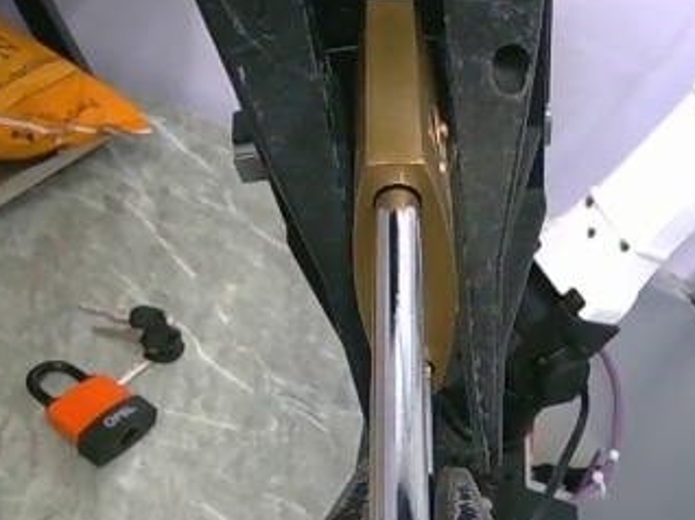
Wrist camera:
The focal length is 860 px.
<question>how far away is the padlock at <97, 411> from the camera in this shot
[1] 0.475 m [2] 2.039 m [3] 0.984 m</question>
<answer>[1]</answer>
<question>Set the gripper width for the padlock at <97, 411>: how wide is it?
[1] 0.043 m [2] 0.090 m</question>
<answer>[1]</answer>
